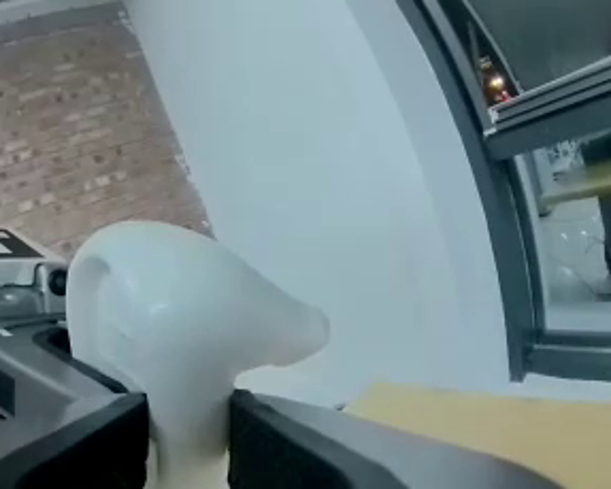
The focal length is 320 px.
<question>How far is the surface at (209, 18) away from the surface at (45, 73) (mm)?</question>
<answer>938 millimetres</answer>
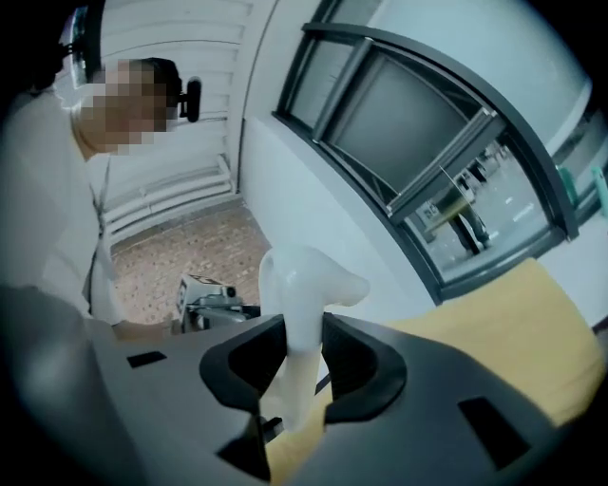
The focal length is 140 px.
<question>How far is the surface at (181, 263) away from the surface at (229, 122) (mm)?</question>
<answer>1604 millimetres</answer>
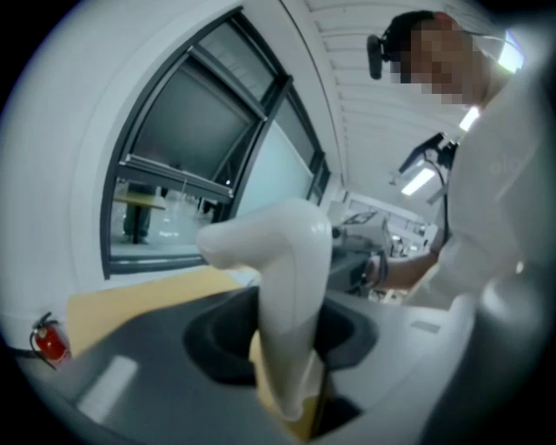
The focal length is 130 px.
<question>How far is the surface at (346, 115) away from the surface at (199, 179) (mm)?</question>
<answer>2125 millimetres</answer>
